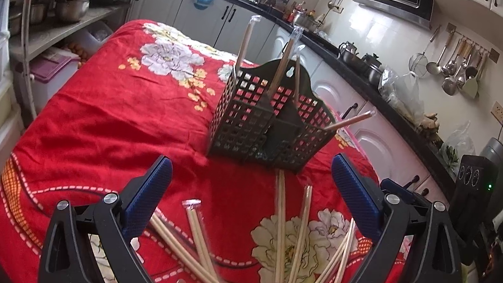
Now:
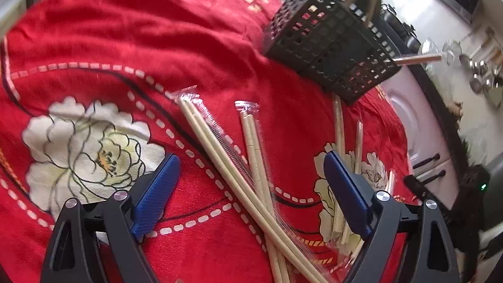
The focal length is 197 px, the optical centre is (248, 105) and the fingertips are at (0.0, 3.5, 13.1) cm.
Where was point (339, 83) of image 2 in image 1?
[280, 160]
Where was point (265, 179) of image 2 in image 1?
[207, 252]
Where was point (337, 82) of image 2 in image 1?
[278, 159]
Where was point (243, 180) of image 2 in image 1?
[189, 255]
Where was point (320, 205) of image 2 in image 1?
[258, 265]
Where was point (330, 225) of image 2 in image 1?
[271, 278]
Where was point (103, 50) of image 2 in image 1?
[89, 175]
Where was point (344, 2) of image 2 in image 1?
[270, 89]
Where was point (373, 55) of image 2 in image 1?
[302, 132]
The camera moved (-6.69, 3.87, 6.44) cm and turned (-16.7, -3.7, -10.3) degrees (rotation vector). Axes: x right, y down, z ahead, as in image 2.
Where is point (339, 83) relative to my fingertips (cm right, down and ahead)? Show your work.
Same point in image 1: (280, 160)
Lens distortion: too large to triangulate
Estimated depth ~ 26.1 cm
Right of the camera ~ 13.1 cm
Down from the camera ~ -3.0 cm
From the fingertips = (right, down, depth) - fingertips = (13.1, -3.0, 26.1) - (0.0, 3.5, 13.1) = (13.1, -6.5, 13.0) cm
Would closing now pinch that exact spot? no
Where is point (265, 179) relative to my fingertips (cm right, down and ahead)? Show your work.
Same point in image 1: (207, 252)
Lens distortion: too large to triangulate
Estimated depth ~ 13.6 cm
Right of the camera ~ 1.2 cm
Down from the camera ~ 5.5 cm
From the fingertips = (right, down, depth) - fingertips = (1.2, 5.5, 13.6) - (0.0, 3.5, 13.1) = (1.2, 2.0, 0.5) cm
Would closing now pinch that exact spot? no
